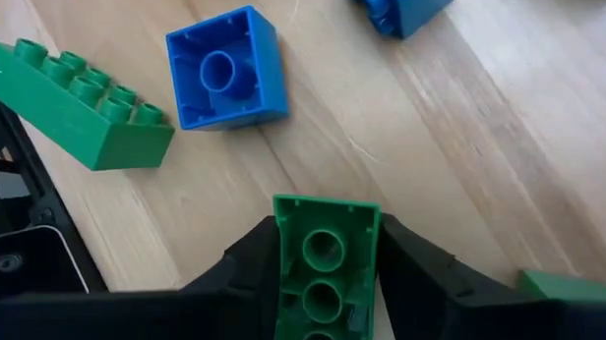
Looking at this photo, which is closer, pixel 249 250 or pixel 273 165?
pixel 249 250

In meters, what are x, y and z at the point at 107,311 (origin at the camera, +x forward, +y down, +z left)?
(0.035, 0.016, 0.022)

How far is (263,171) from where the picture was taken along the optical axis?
4.31 inches

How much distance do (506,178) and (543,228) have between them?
1.7 cm

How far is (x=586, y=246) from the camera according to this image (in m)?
0.084

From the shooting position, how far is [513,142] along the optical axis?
0.287 feet

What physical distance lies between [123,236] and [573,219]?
154 millimetres

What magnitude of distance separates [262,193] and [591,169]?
0.310 ft

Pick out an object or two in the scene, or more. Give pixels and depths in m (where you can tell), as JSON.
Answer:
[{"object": "square blue plastic brick", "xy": [224, 68], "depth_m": 0.101}, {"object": "green studded plastic brick", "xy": [324, 260]}, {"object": "long green studded brick", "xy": [82, 103]}]

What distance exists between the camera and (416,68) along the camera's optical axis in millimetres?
93

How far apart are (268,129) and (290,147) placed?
1.0 cm

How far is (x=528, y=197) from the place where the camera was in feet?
0.286

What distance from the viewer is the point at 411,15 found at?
0.086m

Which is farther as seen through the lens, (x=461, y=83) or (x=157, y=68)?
(x=157, y=68)

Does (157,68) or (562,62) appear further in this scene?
(157,68)

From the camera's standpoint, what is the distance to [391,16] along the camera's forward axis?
88 mm

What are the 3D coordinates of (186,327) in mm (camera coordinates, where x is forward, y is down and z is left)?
(36, 18, 13)

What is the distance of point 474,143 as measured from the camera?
0.090 metres
